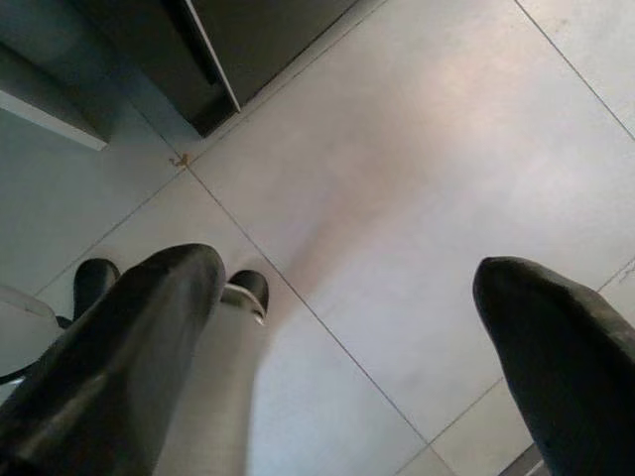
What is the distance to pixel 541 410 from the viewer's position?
0.249 feet

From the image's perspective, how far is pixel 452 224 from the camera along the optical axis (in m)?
0.628

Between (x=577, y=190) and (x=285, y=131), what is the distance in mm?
470

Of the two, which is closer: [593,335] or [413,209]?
[593,335]

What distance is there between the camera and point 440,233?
2.059ft

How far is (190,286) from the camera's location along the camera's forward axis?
0.081m

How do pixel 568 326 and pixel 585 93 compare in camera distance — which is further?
pixel 585 93

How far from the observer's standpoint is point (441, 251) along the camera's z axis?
629 mm

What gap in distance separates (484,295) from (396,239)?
53.7 centimetres

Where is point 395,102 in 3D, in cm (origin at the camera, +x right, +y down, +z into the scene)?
(11.9, -20.0, 61.5)

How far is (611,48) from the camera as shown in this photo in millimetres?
629

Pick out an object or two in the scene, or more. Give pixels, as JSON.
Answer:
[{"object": "fridge", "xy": [213, 83]}]

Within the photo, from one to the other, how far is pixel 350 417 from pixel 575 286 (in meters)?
0.631

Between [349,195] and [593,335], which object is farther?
[349,195]

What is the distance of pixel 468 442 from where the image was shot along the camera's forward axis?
64.5 centimetres

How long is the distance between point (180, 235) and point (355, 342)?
0.322m

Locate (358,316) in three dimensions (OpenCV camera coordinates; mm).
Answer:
(64, 132, 634)

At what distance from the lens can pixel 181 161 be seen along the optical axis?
0.611 meters
